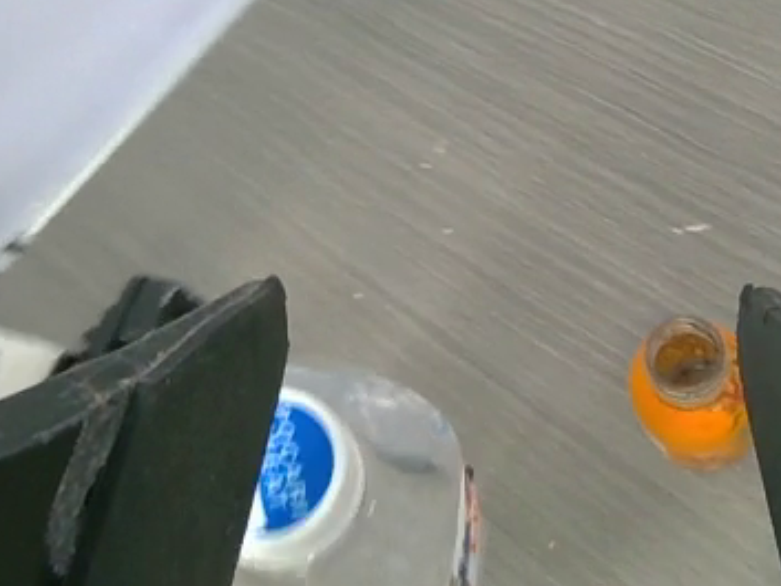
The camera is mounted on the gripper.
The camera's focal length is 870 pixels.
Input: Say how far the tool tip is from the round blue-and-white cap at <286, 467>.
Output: Approximately 0.070 metres.
